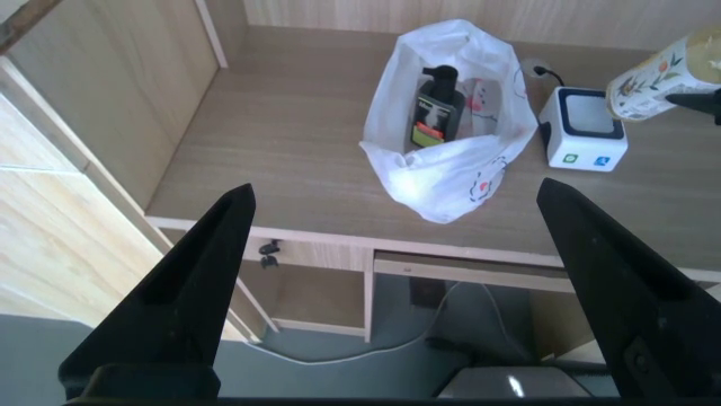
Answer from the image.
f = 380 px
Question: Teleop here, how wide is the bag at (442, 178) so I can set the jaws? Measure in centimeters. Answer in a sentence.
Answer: To fit around the bag at (442, 178), the fingers should spread 21.8 cm.

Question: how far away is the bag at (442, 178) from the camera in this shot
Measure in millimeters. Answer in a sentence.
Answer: From where the picture was taken, the bag at (442, 178) is about 440 mm away.

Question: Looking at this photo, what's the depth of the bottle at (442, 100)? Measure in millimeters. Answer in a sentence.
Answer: Measured from the camera, the bottle at (442, 100) is 496 mm away.

